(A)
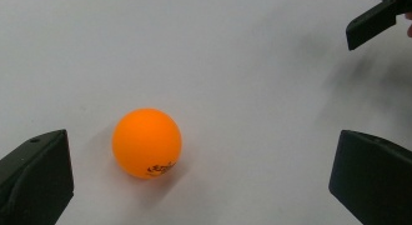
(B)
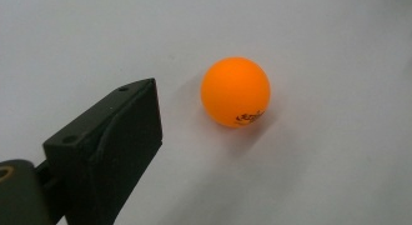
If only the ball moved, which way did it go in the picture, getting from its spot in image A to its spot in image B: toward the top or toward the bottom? toward the top
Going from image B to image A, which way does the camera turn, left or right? right
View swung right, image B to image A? yes
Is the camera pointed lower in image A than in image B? no
